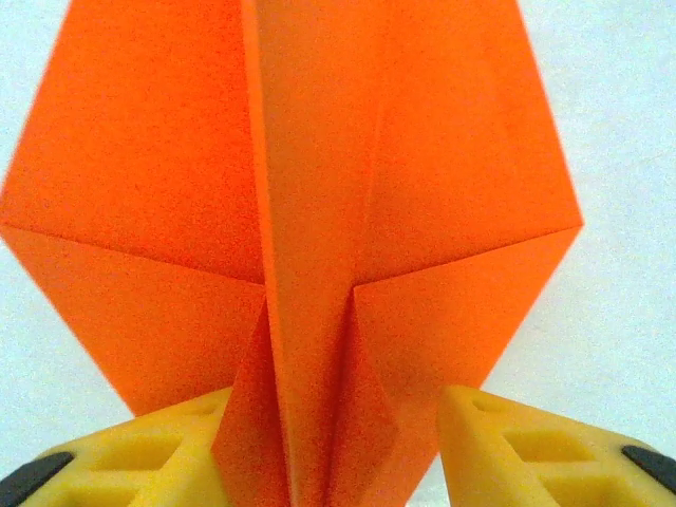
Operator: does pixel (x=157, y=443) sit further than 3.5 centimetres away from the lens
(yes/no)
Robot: yes
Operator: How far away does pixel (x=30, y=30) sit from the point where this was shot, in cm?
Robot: roughly 9.8 centimetres
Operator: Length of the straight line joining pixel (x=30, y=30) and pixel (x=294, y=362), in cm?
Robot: roughly 10.0 centimetres
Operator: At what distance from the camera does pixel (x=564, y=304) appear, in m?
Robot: roughly 0.110 metres
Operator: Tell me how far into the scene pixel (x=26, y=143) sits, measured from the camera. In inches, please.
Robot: roughly 3.3 inches
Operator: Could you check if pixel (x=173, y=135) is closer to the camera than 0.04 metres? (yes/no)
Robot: no
